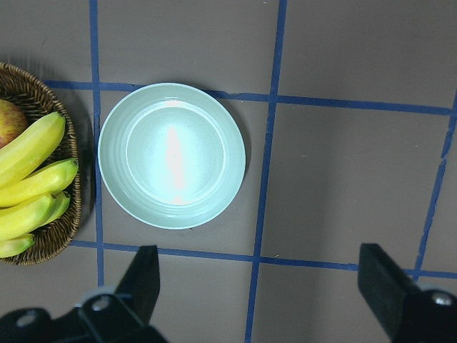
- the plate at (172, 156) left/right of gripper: left
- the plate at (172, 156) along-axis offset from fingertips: 303 mm
